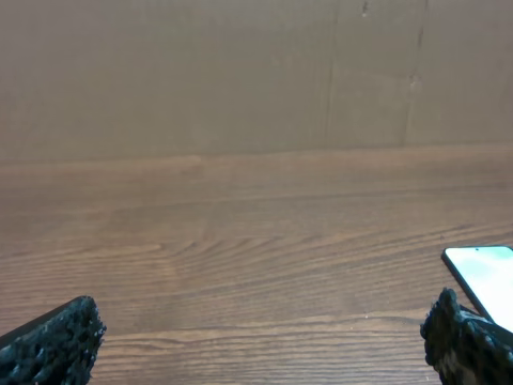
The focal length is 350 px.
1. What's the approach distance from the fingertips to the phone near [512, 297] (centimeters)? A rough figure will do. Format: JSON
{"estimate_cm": 17}
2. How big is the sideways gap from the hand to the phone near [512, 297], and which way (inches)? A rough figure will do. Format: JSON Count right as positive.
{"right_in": 9}
